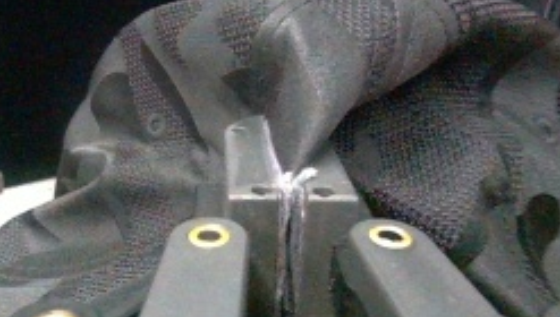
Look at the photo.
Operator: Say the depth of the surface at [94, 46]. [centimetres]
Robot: 108.2 centimetres
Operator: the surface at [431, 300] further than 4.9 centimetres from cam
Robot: yes
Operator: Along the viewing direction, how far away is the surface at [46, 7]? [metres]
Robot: 0.975 metres
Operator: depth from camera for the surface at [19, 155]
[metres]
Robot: 1.091 metres
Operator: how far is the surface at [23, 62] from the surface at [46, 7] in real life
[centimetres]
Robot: 12.8 centimetres
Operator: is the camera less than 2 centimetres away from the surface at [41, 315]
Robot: no
